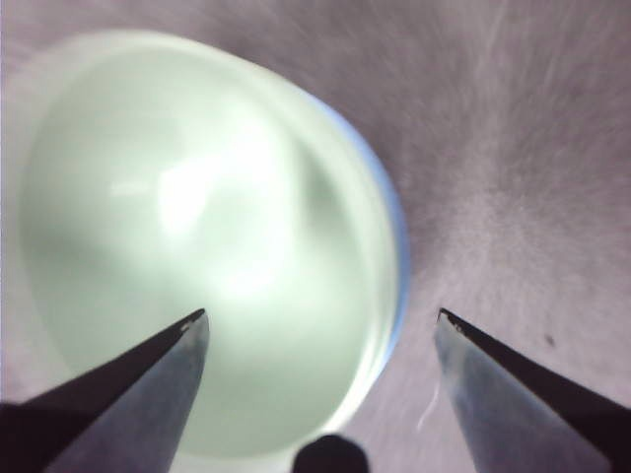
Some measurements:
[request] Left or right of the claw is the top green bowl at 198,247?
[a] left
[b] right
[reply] [a] left
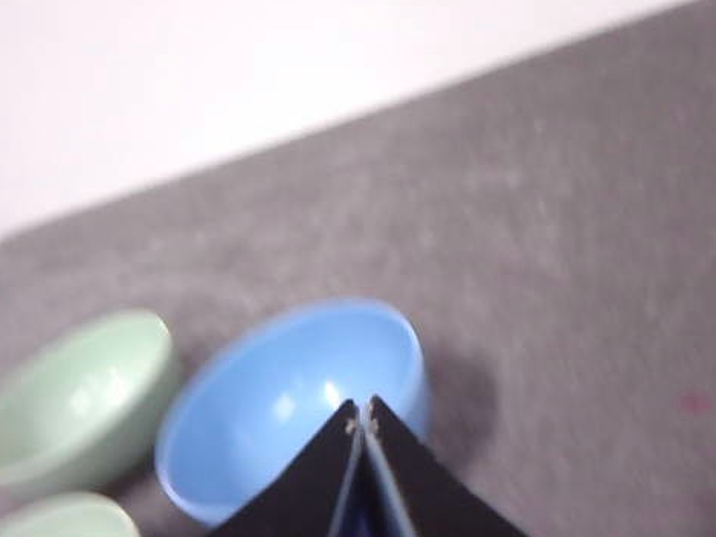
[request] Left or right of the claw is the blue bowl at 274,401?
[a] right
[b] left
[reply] [b] left
